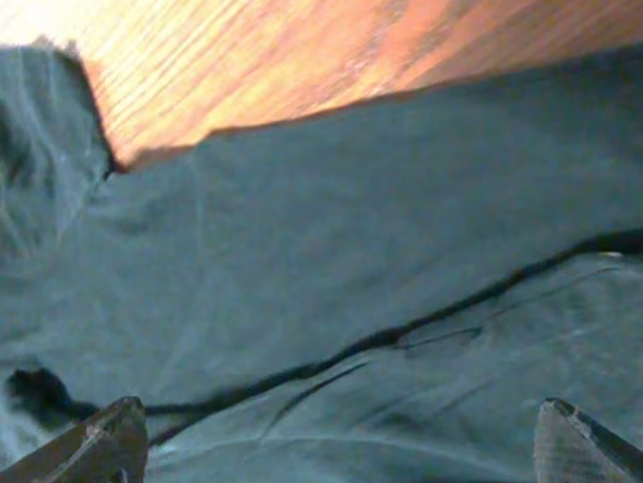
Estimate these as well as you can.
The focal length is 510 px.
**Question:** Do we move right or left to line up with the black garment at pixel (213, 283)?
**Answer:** Left

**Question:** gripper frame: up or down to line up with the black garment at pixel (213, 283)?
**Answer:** Down

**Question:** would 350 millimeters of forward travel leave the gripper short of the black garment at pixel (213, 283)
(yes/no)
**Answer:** No

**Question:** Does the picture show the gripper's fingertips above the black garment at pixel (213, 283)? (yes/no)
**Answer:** No

